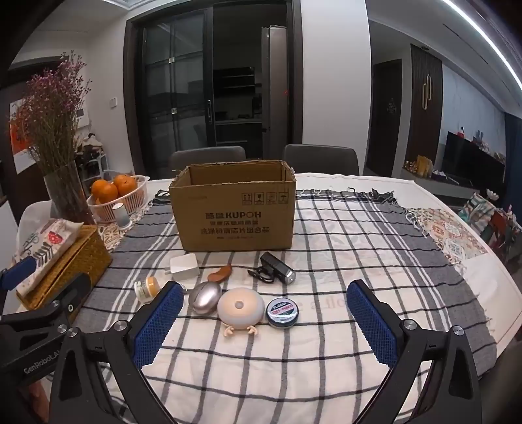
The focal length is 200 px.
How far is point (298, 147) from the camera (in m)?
0.86
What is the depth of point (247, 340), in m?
0.25
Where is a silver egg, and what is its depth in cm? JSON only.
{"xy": [204, 298], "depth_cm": 28.5}
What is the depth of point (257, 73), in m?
2.81
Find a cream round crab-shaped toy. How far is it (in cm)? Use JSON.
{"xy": [240, 308], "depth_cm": 26.6}
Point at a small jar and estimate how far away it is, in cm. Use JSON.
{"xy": [147, 287], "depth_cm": 28.3}
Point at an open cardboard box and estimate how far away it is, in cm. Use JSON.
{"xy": [233, 212], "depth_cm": 36.1}
